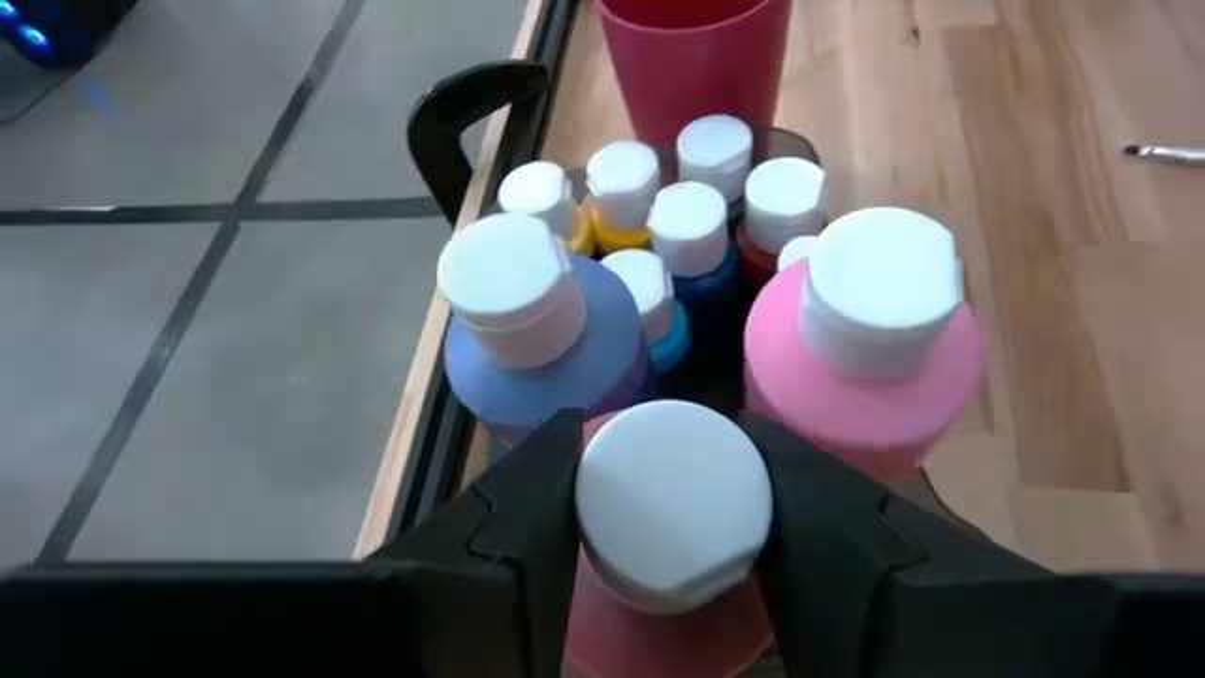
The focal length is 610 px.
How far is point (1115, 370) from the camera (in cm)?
25.0
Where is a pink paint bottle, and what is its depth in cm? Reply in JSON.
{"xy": [863, 339], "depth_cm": 10.7}
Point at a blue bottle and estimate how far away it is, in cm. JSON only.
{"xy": [546, 349], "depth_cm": 13.0}
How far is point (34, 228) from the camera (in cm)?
195.7
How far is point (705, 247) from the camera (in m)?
0.203
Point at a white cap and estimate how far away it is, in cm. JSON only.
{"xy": [674, 509], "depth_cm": 8.3}
